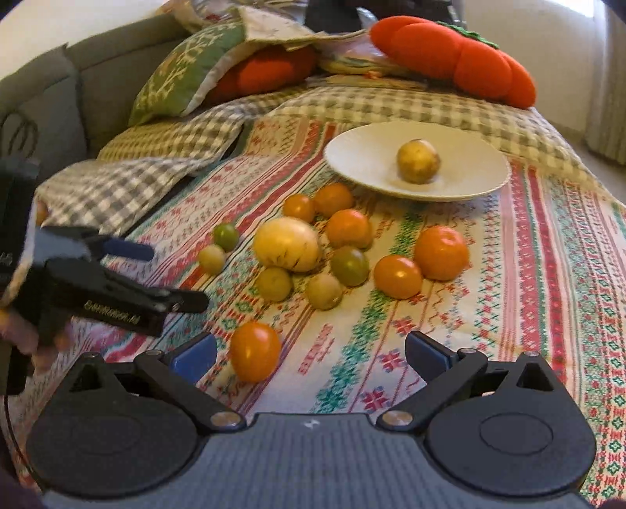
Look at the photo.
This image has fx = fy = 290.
**What is the distance between the camera and the surface at [204, 244], in millimeters? A rough figure will do.**
298 millimeters

**Using depth, how far is the surface at [434, 423] from the surface at [346, 323], in millimeters? A rough figure will do.**
150 millimeters

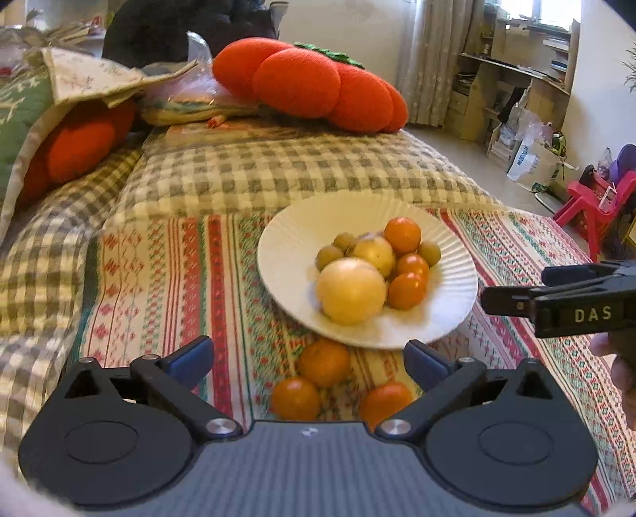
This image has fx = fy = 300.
**What is the distance between the camera and the surface at [429, 405], in millimeters? A rough figure will do.**
67 millimeters

**Using depth, how far is the surface at [429, 405] from the surface at [472, 123], in millimeters? A rough figure will do.**
2535 millimeters

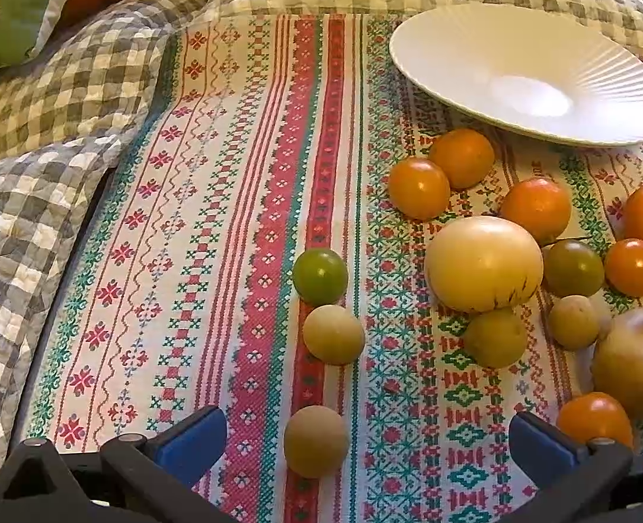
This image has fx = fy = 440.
**What is the distance between the camera and the surface at [518, 357], in millimeters? A rough figure will do.**
176 millimeters

**Using depth, how far is the surface at [394, 337] from the surface at [25, 313], in millimeters? A rough figure will do.**
212 millimeters

